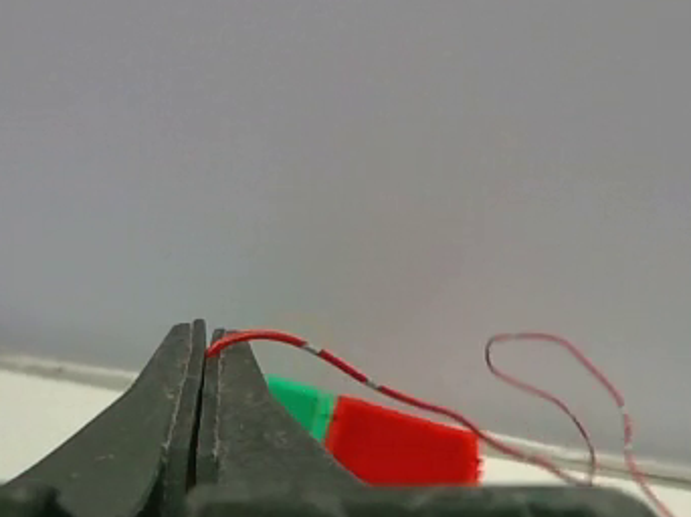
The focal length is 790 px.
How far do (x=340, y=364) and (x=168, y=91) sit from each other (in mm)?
300

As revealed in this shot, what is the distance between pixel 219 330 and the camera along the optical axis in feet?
2.42

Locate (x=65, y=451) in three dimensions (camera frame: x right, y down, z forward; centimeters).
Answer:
(-3.1, 2.2, 8.5)

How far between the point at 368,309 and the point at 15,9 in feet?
1.33

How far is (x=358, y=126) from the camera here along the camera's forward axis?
26.33 inches

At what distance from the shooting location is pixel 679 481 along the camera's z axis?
79.4cm

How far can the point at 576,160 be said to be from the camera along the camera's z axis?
2.255ft

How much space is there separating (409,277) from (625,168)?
0.20m

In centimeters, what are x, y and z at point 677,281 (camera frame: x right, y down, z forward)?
(29.1, 2.1, 74.0)

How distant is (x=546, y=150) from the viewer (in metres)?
0.68

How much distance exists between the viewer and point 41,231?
27.82 inches

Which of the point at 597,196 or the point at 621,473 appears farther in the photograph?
the point at 621,473

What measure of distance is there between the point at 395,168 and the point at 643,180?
20.7 centimetres

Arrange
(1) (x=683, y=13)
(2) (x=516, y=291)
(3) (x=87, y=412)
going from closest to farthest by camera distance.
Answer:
(1) (x=683, y=13) < (3) (x=87, y=412) < (2) (x=516, y=291)

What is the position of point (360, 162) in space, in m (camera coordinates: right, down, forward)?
(0.011, -0.082, 0.684)

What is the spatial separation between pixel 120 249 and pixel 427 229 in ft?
0.92

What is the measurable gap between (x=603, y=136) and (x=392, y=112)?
0.17 m

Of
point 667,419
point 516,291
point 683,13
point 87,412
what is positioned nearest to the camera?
point 683,13

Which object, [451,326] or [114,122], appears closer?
[114,122]

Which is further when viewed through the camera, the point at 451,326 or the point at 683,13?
the point at 451,326

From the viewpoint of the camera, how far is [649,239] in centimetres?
72.0

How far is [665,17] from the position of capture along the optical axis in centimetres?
63.6

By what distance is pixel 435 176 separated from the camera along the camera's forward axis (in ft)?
2.27
